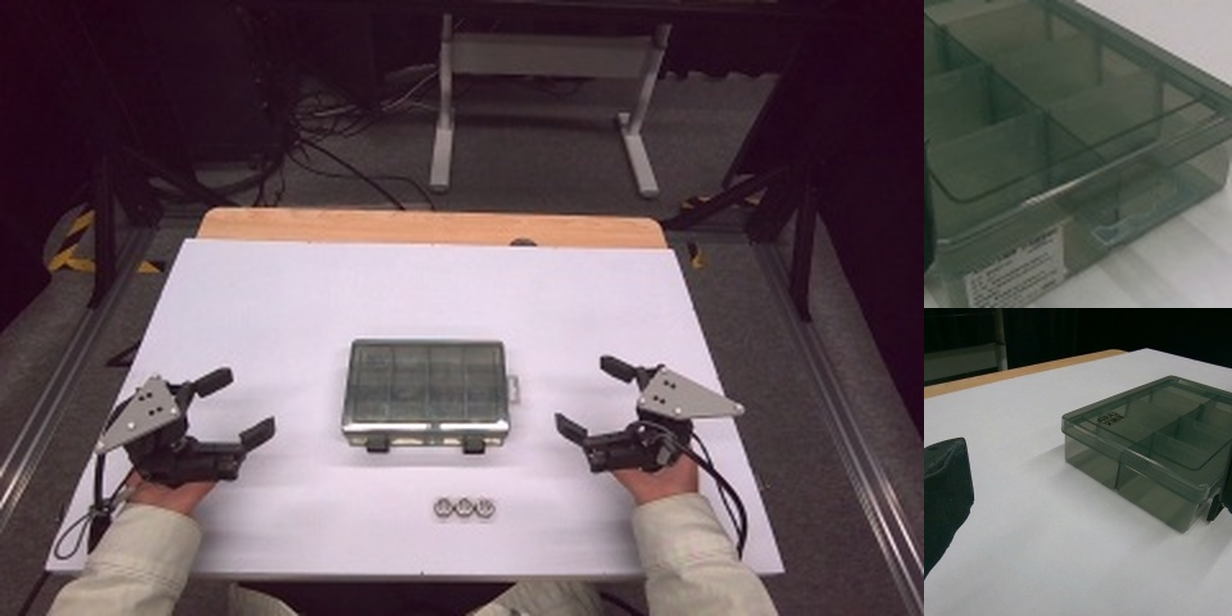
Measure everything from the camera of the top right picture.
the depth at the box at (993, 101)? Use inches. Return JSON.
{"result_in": 10.8}
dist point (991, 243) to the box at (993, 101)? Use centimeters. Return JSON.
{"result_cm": 11.0}
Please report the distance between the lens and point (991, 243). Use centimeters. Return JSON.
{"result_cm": 17.8}
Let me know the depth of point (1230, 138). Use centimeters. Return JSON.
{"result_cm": 22.7}
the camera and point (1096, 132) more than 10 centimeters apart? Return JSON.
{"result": true}
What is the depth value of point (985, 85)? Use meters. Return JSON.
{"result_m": 0.269}
